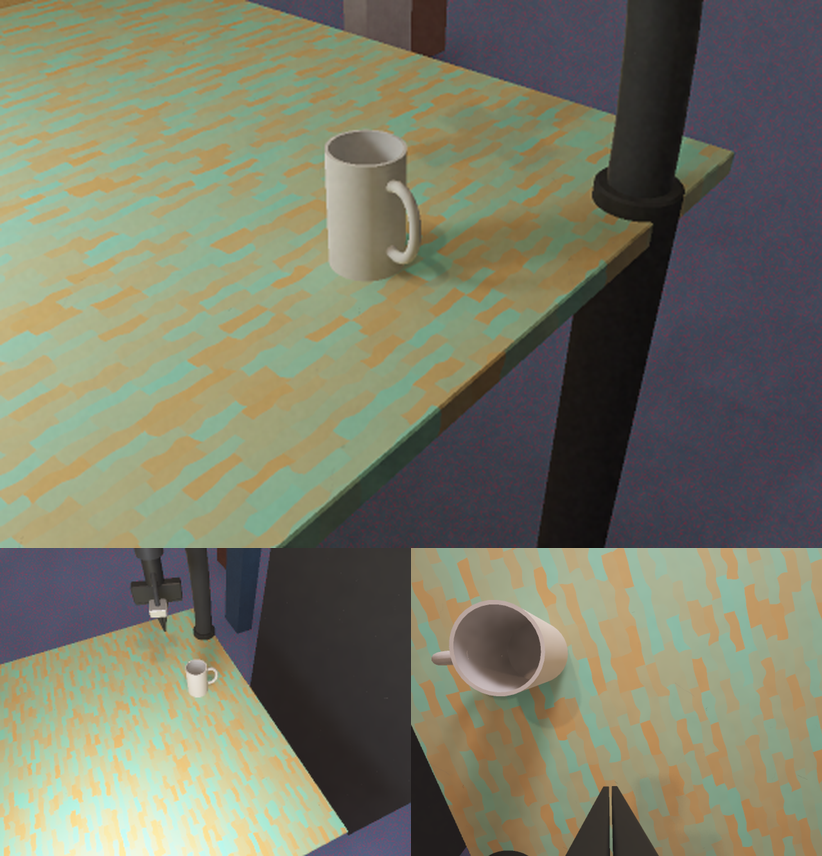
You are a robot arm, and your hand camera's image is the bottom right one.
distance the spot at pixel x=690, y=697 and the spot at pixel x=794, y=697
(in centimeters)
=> 12.4 centimeters.
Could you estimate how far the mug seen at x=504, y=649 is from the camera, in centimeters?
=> 29.5 centimeters.
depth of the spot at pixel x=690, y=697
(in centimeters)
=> 32.4 centimeters.
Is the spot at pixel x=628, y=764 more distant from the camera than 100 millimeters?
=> Yes.
